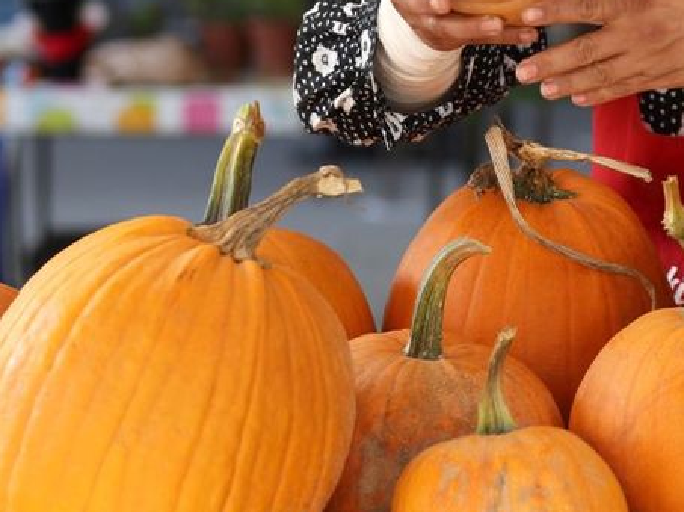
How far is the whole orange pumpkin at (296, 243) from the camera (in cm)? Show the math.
Endpoints: (240, 106), (369, 333)
Real span ≈ 24.0 cm
Span in the image = √((369 - 240)² + (333 - 106)²) = 261 px
Focal length ≈ 2090 px
Distance = focal length × real span / span in the image = 2090 × 24.0 / 261 = 192.2 cm
